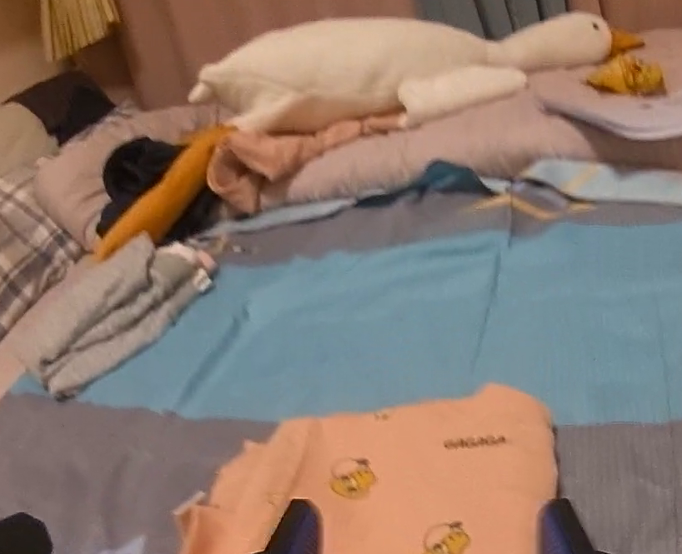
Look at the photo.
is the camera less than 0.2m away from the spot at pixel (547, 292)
No.
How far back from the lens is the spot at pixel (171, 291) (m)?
0.598m.
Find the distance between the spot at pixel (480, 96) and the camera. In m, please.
0.767m.
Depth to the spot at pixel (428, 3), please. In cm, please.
128.3cm.
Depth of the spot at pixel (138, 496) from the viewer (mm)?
339mm.
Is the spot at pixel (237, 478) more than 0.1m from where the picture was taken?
Yes.
